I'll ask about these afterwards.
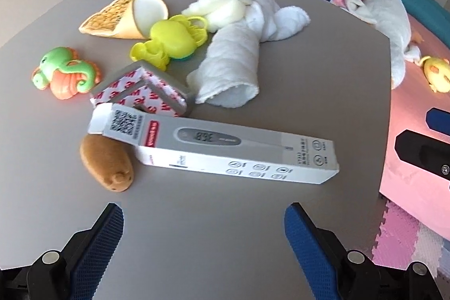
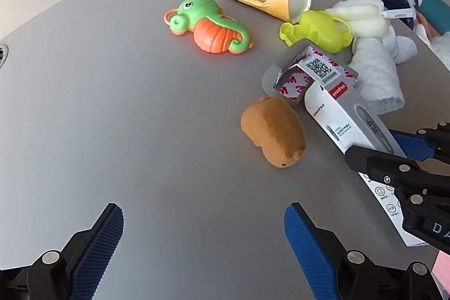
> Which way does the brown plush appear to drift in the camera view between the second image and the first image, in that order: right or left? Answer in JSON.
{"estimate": "left"}
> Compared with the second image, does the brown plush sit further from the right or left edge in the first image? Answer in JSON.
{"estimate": "right"}
